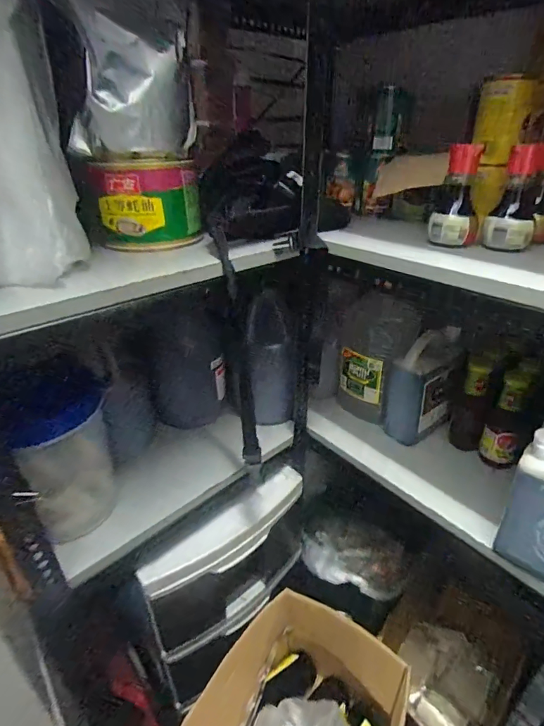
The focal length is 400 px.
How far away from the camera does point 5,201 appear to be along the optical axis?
1.339 feet

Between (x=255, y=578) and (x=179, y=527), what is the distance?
259 mm

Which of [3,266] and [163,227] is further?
[163,227]

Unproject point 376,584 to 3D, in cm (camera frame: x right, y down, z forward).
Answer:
(25.8, 53.7, 100.6)

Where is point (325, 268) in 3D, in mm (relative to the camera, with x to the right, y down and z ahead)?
(102, -179, 745)

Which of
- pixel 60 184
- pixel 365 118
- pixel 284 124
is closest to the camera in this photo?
pixel 60 184

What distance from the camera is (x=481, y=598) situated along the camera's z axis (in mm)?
1063

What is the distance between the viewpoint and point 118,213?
1.814 feet

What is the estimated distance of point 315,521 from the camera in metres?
1.15

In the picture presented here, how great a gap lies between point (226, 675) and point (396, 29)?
113.0 centimetres

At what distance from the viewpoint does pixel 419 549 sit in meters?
1.16

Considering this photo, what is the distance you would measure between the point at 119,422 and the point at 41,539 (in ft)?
0.60

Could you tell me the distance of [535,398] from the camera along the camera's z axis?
2.248 feet

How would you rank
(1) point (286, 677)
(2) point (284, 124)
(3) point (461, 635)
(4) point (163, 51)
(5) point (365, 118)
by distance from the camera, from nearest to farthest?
(4) point (163, 51) → (5) point (365, 118) → (2) point (284, 124) → (1) point (286, 677) → (3) point (461, 635)

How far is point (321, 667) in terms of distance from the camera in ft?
3.00

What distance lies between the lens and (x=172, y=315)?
69.0 cm

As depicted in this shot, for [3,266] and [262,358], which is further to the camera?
[262,358]

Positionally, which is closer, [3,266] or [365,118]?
[3,266]

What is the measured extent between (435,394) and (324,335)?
23.7 cm

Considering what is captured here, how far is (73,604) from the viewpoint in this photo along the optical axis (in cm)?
62.7

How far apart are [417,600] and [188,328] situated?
99.2 cm

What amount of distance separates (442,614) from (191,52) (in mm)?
1391

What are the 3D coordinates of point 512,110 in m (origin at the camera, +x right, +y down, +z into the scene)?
(0.340, -0.357, 0.530)
